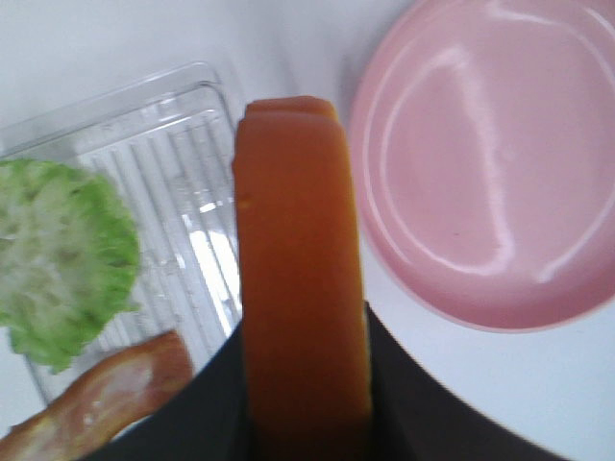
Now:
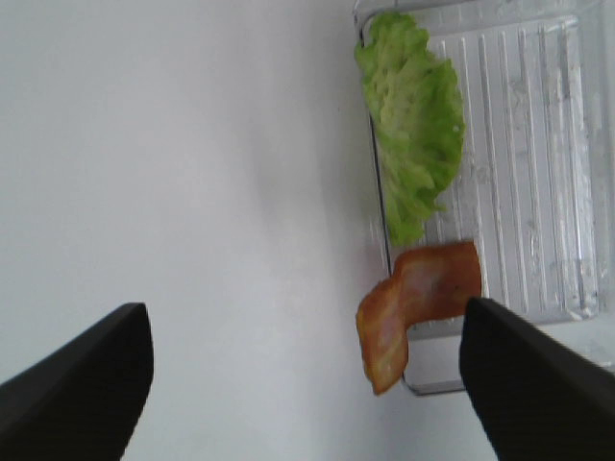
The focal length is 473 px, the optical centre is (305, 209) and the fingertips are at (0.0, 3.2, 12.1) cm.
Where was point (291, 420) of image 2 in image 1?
out of view
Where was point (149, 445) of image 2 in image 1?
out of view
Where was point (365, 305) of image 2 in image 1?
out of view
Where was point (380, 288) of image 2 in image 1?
[16, 432]
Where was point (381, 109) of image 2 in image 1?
[3, 249]
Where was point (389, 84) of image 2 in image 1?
[19, 220]
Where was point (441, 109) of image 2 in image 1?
[104, 220]
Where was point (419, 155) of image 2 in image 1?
[93, 265]
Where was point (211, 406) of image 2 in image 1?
out of view
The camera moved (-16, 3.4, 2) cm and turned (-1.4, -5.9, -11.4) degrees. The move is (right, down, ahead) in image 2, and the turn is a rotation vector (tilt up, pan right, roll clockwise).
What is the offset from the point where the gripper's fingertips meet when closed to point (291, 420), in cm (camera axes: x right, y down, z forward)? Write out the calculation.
In image 1: out of view, so can't triangulate
Estimated depth ≈ 30.0 cm
Right of the camera ≈ -0.9 cm
Down from the camera ≈ 13.2 cm
Offset = (right, down, depth) − fingertips = (-0.9, 13.2, 30.0) − (0.0, 3.2, 12.1) = (-0.9, 10.0, 17.9) cm
Between the fingers? no
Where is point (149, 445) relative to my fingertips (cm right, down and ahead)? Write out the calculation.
In image 1: out of view, so can't triangulate
Estimated depth ≈ 30.5 cm
Right of the camera ≈ -10.0 cm
Down from the camera ≈ 15.0 cm
Offset = (right, down, depth) − fingertips = (-10.0, 15.0, 30.5) − (0.0, 3.2, 12.1) = (-10.0, 11.8, 18.4) cm
Between the fingers? no
